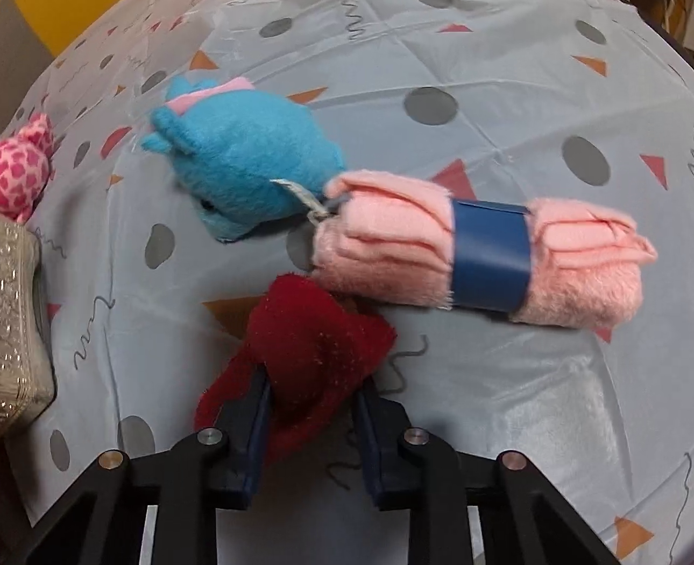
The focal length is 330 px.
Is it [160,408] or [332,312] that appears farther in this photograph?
[160,408]

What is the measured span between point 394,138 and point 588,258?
0.376 feet

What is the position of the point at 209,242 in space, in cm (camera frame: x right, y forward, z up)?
(-7.4, 16.7, 2.2)

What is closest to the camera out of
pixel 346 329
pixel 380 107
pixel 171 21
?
pixel 346 329

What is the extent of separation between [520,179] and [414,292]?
0.089 m

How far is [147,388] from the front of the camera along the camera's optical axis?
0.483 ft

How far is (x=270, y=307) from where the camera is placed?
10.0 cm

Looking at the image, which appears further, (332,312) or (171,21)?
(171,21)

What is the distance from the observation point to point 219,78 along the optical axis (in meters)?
0.209

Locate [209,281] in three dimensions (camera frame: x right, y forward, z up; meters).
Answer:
(-0.070, 0.159, 0.000)

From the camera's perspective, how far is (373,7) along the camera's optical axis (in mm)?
195

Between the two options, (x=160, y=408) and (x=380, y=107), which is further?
(x=380, y=107)

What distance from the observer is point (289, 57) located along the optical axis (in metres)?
0.200

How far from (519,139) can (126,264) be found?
0.791ft

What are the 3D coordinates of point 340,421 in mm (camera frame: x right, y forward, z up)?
(-2, 124, -56)

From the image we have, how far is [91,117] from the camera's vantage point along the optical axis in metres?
0.262

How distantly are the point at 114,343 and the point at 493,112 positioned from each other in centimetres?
25.6

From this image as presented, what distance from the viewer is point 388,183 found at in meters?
0.105

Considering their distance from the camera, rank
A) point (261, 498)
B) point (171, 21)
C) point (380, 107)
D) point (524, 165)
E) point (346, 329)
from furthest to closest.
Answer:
point (171, 21), point (380, 107), point (524, 165), point (261, 498), point (346, 329)

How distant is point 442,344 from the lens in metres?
0.126

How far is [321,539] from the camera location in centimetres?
10.8

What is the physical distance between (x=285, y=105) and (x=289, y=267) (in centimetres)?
7.3

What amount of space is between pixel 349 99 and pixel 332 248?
0.382 feet
